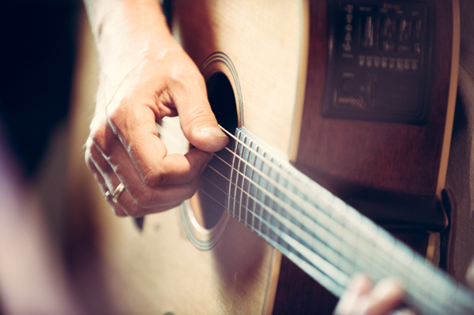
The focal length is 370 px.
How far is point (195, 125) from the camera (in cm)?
20.4
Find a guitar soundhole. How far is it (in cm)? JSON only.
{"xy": [218, 171], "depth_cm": 22.1}
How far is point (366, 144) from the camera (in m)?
0.175
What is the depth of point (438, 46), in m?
0.174
